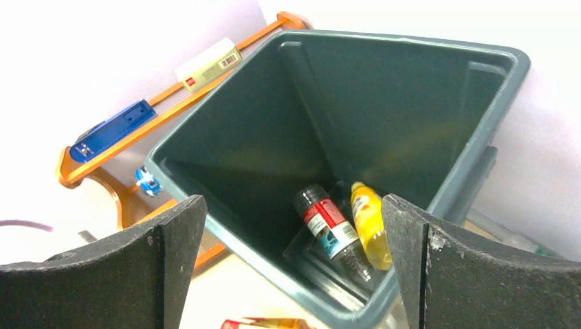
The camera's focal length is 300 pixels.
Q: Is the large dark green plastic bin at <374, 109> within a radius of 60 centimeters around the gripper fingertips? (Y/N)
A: Y.
